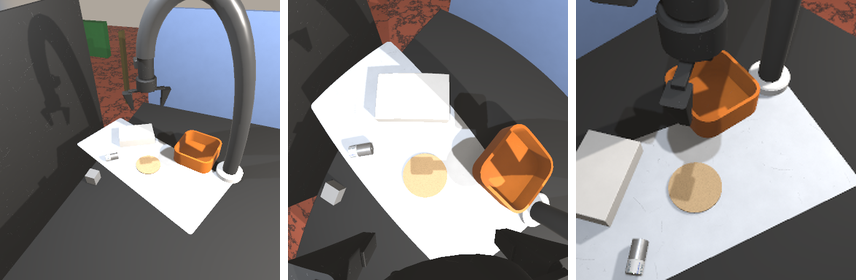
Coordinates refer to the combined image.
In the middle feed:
Input: Quick one: gripper-relative move to the battery, all three components, in centimeters? Answer in JSON. Use signs: + is right and down and forward.
Output: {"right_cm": -13.5, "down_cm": -7.1, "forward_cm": 24.1}
Input: I need to point straight at the box at (413, 97). How much left/right, how much up/down, in centimeters? Answer in JSON. Use signs: + is right and down.
Output: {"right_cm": -2.7, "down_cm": -17.5}
Input: What's the spacing between the jaw tips and the coaster, in centimeters? Answer in JSON.
Output: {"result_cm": 26.5}
Input: The gripper must shift which way to line up with the bin, left or right? Answer in JSON.
Output: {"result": "right"}
Input: How deep is the block at (333, 192) relative to the fingertips, in the gripper's pointing direction, in centimeters? Answer in JSON.
Output: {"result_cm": 23.3}
Input: Distance from the jaw tips to the bin along the approach axis, in centimeters? Answer in JSON.
Output: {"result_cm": 26.5}
